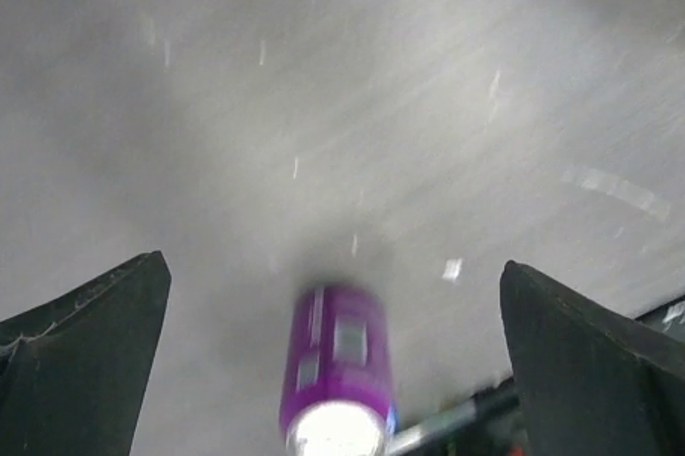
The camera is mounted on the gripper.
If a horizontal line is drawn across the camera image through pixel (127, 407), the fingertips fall above it.
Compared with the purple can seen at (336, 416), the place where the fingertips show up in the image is higher.
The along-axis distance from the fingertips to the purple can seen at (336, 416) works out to 25 mm.
